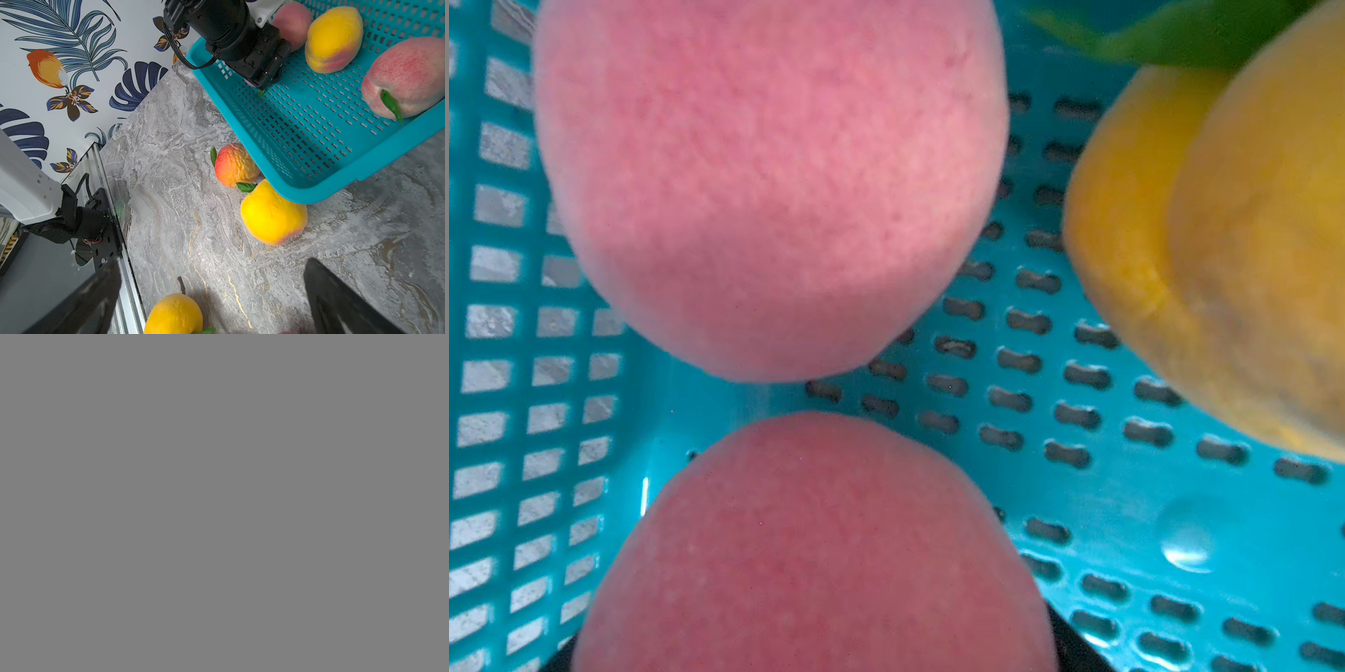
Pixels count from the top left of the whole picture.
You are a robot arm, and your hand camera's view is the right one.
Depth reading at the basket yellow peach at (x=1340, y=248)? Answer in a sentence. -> By my estimate, the basket yellow peach at (x=1340, y=248) is 4.3 cm from the camera.
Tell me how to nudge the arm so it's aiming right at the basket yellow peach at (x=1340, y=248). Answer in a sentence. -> Centering the claw on the basket yellow peach at (x=1340, y=248) means moving it 4.6 cm to the right and 7.7 cm up.
